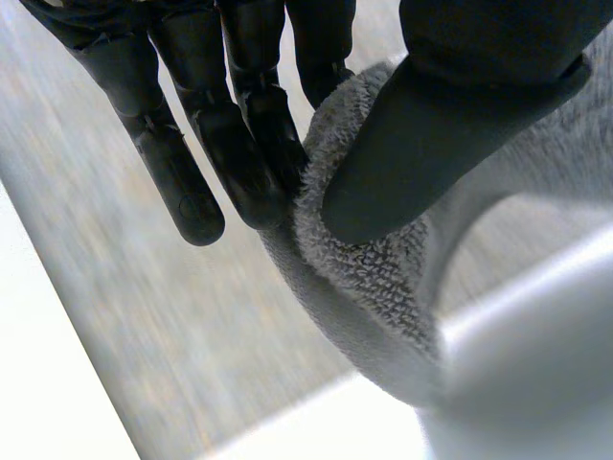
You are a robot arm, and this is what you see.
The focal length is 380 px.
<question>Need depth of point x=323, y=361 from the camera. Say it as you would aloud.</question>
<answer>twenty-three inches</answer>
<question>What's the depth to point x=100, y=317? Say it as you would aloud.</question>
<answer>twenty-two inches</answer>
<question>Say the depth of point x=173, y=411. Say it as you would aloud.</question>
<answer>twenty-two inches</answer>
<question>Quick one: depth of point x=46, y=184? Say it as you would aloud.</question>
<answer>twenty-two inches</answer>
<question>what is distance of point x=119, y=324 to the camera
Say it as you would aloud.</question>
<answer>twenty-two inches</answer>
